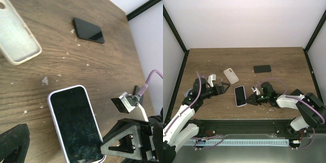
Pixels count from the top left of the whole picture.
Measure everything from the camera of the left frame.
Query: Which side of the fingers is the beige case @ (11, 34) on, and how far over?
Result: 15.7 centimeters to the left, more or less.
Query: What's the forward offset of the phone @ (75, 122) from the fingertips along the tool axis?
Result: Estimated 11.3 centimeters.
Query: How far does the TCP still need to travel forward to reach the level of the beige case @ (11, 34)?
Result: 20.5 centimeters.
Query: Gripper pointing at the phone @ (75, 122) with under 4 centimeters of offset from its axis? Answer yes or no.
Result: No
